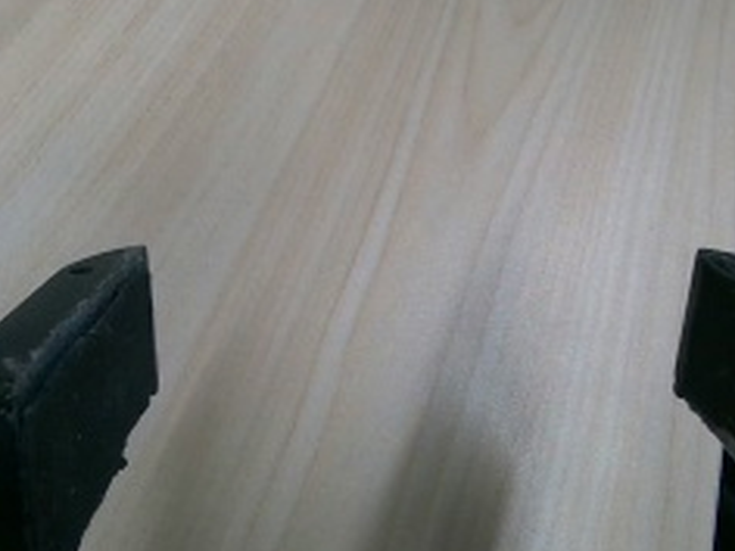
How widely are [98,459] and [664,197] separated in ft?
0.456

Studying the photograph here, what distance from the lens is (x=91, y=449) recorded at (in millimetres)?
76

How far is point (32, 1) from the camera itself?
5.75 inches

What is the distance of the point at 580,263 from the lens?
151mm

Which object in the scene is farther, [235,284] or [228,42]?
[228,42]

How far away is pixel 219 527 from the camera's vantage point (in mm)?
117

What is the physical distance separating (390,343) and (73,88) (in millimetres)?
86

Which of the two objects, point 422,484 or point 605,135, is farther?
point 605,135

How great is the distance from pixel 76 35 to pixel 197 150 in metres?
0.039

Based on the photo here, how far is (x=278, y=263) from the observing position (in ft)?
0.448

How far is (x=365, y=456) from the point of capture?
127 mm

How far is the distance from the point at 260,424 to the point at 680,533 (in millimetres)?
84

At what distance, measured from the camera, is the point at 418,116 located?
15.6cm

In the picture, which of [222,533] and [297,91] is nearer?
[222,533]

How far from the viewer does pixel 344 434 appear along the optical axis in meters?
0.127

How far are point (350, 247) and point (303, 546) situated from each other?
0.058m

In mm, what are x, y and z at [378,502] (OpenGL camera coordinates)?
(2, -41, -124)

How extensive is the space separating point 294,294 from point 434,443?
39mm

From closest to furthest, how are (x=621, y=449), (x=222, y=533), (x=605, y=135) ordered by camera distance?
(x=222, y=533)
(x=621, y=449)
(x=605, y=135)

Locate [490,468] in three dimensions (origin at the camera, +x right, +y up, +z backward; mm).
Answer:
(23, -37, -131)

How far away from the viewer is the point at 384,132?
0.153 meters

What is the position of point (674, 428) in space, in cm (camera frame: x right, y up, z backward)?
(6.3, -3.1, -14.1)

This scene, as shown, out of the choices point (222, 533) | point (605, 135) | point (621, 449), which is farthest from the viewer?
point (605, 135)
